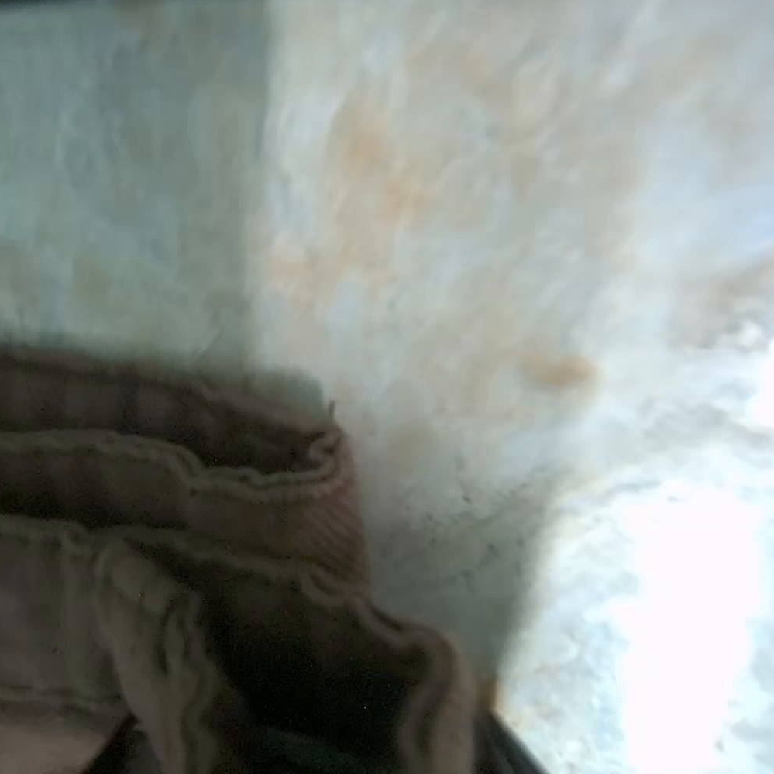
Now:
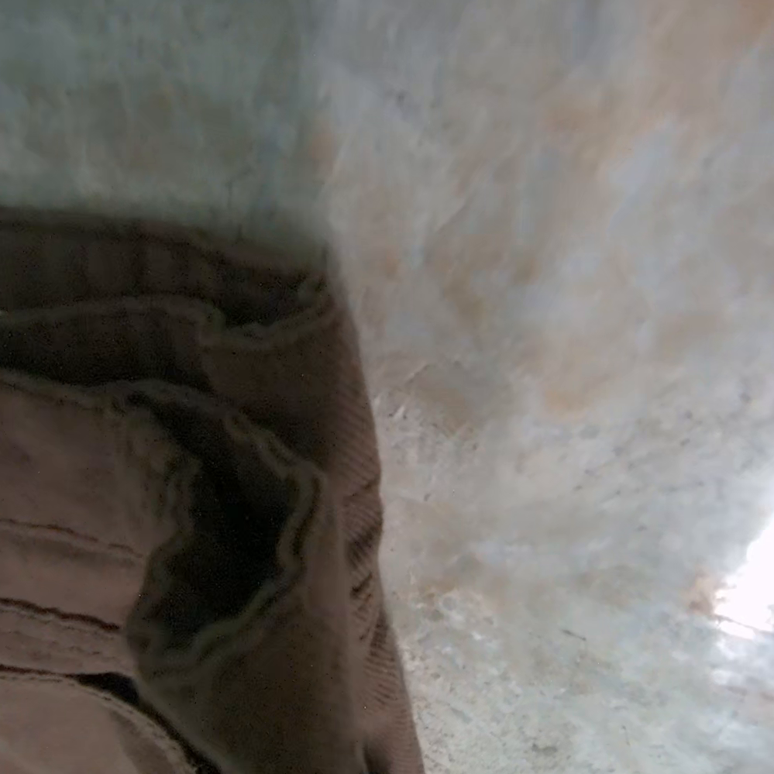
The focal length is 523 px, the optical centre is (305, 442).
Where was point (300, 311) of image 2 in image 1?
moved
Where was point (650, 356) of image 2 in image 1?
[388, 465]
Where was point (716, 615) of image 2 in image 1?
[500, 712]
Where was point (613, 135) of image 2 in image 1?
[319, 282]
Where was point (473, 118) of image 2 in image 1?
[213, 264]
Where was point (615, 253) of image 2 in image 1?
[342, 376]
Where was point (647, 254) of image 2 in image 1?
[365, 377]
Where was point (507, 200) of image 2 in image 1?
[251, 331]
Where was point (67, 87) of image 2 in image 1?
out of view
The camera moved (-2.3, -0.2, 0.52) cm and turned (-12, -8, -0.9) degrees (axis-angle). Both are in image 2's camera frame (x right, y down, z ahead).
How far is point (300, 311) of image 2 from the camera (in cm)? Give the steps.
Same point in image 1: it moved, so can't triangulate
Depth ≈ 8.2 cm
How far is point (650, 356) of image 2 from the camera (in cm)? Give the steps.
Same point in image 1: (388, 465)
Lens distortion: small
Without the rotation = (388, 465) rotated by (12, 8, 0.9) degrees = (467, 355)
Parallax in x = 467 − 650 = -183 px
Pixels from centre = 467 − 305 = 162 px
Depth = (focal length × move right − pixels from centre × move ahead) / parallax = (523 × (-2.3) − 162 × 0.52) / (-183) = (-1202.9 − 84.24) / (-183) = -1287.14 / (-183) = 7.0 cm
